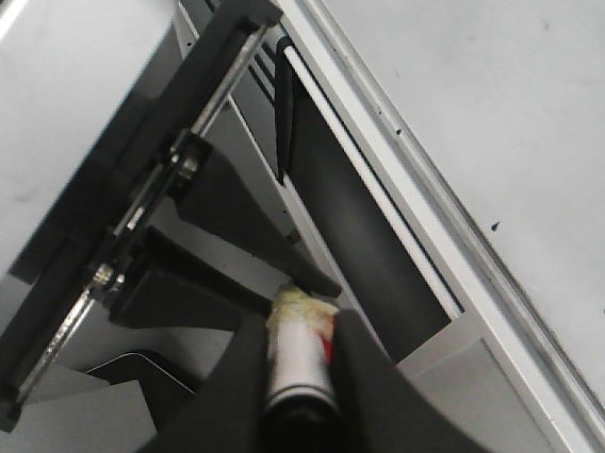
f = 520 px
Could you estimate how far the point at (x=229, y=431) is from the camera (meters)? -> Maybe 0.071 meters.
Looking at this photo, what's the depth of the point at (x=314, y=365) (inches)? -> It's roughly 3.8 inches from the lens.
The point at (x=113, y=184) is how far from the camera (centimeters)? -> It's roughly 14.0 centimeters from the lens.
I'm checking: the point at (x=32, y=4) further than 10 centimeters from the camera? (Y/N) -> N
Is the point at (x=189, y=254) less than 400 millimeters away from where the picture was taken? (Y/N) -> Y
